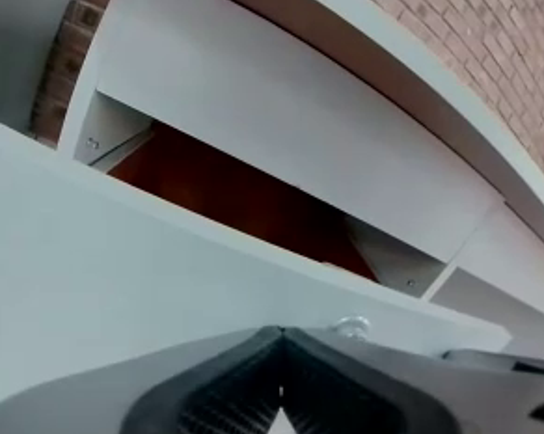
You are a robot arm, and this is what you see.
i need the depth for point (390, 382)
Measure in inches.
~2.6 inches
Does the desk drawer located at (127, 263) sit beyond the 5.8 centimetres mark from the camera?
yes
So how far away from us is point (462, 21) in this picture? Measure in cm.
~66.6 centimetres
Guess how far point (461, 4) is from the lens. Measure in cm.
~63.6 centimetres
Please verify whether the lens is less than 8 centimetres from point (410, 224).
no
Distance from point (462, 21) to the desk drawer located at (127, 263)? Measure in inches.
~42.7 inches
